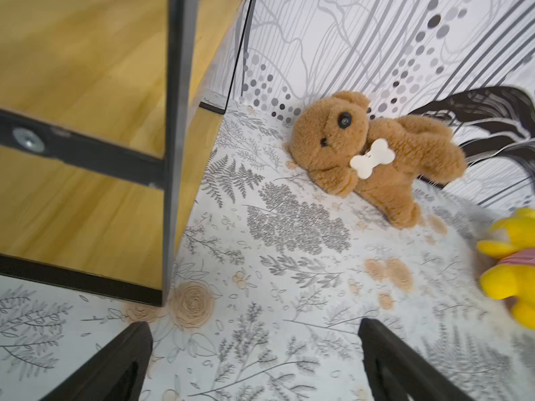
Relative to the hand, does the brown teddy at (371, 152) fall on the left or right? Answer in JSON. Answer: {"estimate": "right"}
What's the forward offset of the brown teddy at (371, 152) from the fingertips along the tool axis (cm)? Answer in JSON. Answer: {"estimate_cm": 25.4}
